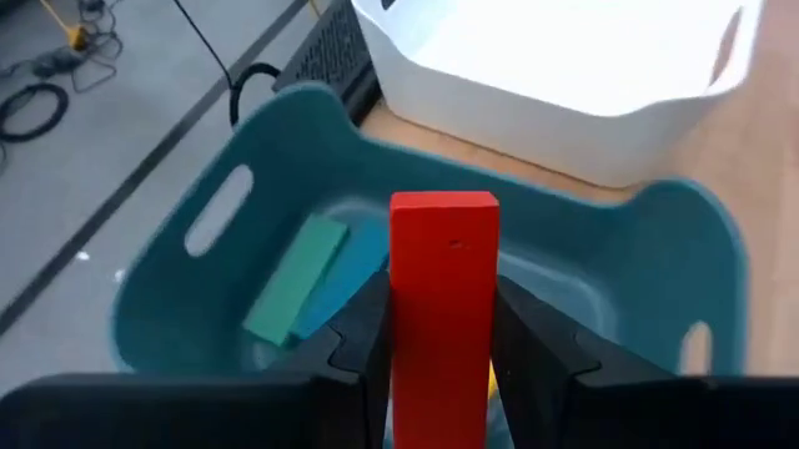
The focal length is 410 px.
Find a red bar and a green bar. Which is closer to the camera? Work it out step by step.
Red bar: at (445, 299), depth ≈ 9.4 cm
Green bar: at (296, 277), depth ≈ 21.6 cm
Depths: 9.4 < 21.6
Answer: red bar
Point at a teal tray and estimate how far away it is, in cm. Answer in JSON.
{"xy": [187, 311], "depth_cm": 17.6}
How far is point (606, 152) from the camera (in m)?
0.217
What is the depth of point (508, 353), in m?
0.085
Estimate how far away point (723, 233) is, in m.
0.136
